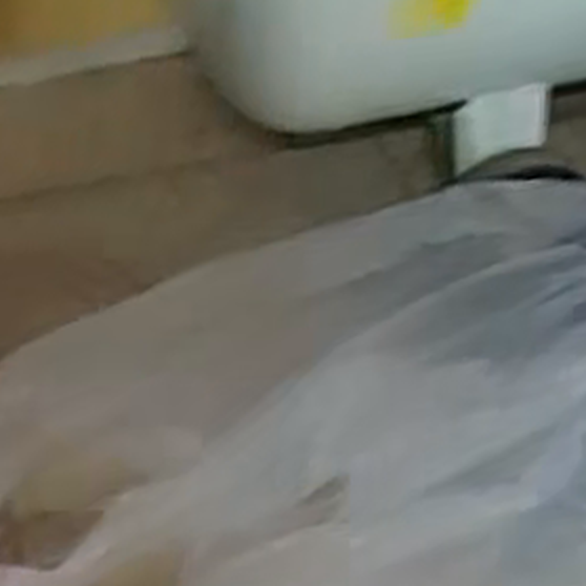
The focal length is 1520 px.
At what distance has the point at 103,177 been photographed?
1362mm

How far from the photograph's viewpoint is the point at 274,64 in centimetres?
127.3

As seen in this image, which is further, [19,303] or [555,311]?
[19,303]

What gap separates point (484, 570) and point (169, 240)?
57.6 cm

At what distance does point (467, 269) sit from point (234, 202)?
39.5 centimetres

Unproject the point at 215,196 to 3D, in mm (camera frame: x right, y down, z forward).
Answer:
(-68, -85, 1355)

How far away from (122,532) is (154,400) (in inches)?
4.13

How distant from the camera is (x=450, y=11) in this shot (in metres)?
1.04

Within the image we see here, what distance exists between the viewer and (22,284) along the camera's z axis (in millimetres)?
1339

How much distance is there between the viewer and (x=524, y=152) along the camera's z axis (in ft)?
3.81

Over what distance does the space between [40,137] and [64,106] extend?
0.127 ft

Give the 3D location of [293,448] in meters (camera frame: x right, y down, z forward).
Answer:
(0.000, 0.087, 0.850)

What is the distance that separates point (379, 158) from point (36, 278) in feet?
1.03

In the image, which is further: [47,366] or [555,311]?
[555,311]

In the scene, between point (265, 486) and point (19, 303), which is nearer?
point (265, 486)

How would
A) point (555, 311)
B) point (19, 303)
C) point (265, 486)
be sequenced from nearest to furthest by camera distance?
point (265, 486) < point (555, 311) < point (19, 303)

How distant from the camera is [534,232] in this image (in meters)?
1.03

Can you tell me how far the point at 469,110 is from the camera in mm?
1153

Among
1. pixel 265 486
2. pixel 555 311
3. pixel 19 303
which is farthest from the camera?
pixel 19 303

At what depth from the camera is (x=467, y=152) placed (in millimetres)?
1180

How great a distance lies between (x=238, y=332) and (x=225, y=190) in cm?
45.9

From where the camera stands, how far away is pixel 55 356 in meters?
0.85

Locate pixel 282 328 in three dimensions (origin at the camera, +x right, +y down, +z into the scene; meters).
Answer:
(-0.006, 0.021, 0.910)
